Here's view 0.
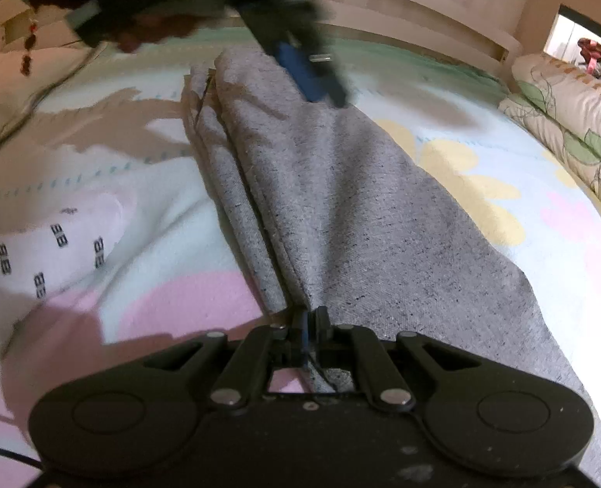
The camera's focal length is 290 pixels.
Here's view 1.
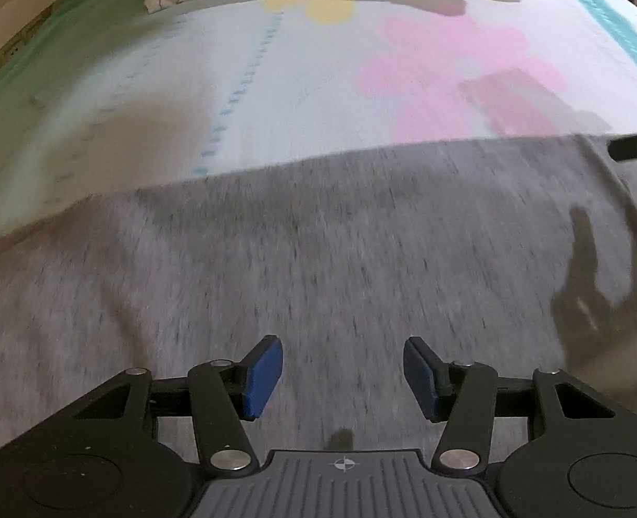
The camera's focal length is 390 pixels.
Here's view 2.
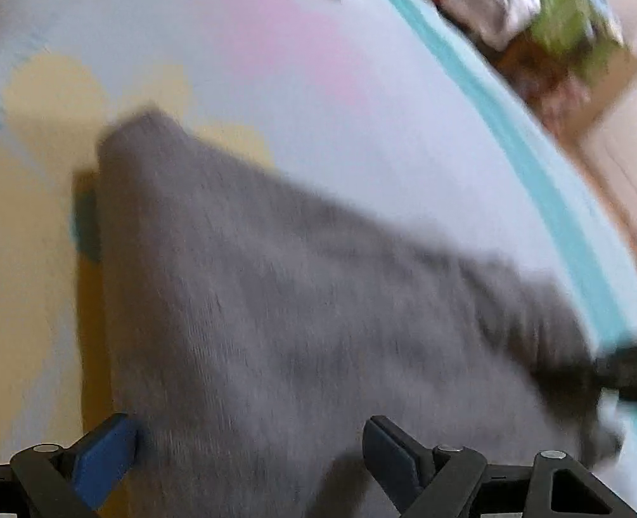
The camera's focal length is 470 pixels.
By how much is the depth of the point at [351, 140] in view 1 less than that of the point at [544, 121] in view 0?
22.9 centimetres
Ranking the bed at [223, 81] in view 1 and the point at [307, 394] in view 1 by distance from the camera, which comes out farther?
the bed at [223, 81] in view 1
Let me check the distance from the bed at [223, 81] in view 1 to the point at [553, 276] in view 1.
about 33.1 centimetres
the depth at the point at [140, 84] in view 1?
about 36.3 centimetres
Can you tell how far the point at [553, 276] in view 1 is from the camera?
about 21.3 centimetres
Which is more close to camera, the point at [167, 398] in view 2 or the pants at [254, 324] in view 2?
the point at [167, 398] in view 2
